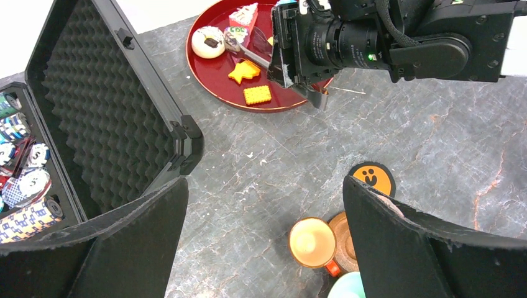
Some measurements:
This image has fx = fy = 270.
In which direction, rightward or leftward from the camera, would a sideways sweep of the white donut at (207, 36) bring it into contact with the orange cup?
rightward
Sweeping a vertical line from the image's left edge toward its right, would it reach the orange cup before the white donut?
no
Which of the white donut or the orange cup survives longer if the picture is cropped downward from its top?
the orange cup
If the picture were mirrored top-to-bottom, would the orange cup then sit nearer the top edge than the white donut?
yes
